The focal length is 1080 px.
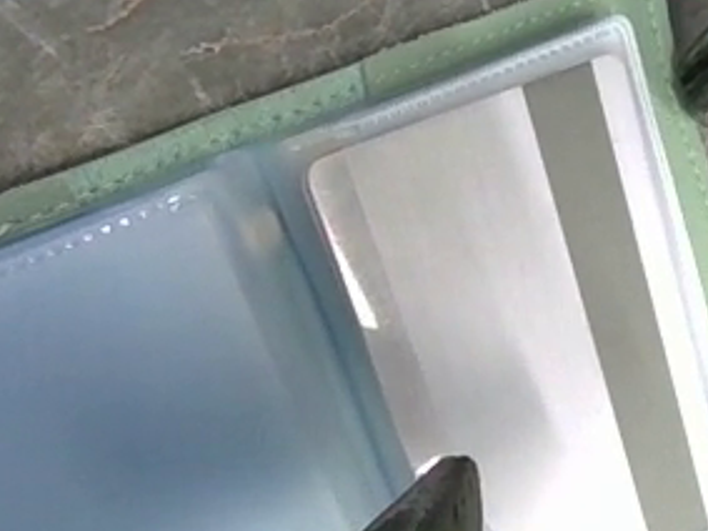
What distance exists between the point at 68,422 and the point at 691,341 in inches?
4.16

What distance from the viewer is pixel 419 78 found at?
0.166m

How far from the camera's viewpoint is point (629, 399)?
0.600 ft

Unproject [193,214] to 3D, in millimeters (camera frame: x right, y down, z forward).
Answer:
(-19, -6, 149)

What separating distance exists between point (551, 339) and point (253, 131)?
0.188 feet

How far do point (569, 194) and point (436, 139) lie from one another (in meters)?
0.025

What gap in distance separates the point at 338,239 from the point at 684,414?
7.5 centimetres

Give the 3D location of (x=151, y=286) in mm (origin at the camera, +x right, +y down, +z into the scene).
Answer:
(-24, 3, 148)

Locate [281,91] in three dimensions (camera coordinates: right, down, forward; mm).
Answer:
(-9, -23, 156)

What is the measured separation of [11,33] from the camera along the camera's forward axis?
144 mm

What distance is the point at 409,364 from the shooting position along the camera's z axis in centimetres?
16.6

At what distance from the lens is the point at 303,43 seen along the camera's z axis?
0.160 m

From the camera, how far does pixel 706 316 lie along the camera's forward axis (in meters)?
0.193

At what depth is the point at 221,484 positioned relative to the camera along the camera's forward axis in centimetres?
15.8

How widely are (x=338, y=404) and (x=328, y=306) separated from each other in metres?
0.015

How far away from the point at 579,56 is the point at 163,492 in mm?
91

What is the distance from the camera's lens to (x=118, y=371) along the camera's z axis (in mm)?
150

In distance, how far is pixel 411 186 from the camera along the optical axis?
16.2 centimetres
